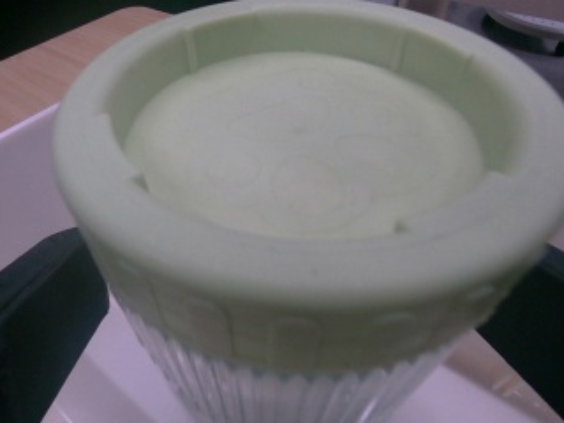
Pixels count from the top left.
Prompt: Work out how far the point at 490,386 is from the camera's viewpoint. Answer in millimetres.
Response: The point at 490,386 sits about 165 millimetres away.

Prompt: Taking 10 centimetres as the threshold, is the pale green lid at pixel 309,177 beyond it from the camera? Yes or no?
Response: no

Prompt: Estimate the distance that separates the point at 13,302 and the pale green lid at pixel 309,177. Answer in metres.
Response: It's about 0.055 metres.

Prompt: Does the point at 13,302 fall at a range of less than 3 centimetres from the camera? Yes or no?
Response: no

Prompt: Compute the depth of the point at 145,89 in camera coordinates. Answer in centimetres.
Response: The camera is 7.6 centimetres from the point at 145,89.

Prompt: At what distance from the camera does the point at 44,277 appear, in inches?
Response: 2.6 inches or so.

